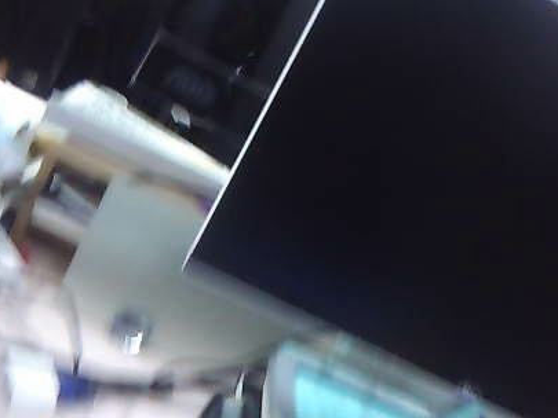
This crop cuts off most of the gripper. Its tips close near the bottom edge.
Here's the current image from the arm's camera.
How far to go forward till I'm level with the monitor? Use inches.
13.7
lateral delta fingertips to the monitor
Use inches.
right 6.2
